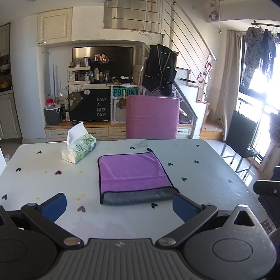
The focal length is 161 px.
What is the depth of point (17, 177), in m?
0.61
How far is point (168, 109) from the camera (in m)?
2.03
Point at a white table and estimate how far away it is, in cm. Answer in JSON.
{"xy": [33, 183], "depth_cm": 59.2}
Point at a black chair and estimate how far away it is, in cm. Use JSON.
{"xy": [243, 138], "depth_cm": 144.9}
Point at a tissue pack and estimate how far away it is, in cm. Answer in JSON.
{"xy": [79, 148], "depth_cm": 71.2}
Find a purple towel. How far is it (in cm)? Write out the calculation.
Location: (132, 172)
Endpoints: (99, 182), (167, 175)
Span in pixels = sqrt((167 - 99)**2 + (182 - 175)**2) = 68 px
Physical span ~ 28.9 cm
Depth = focal length * physical span / span in pixels = 161 * 28.9 / 68 = 68.4 cm
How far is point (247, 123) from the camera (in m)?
1.35
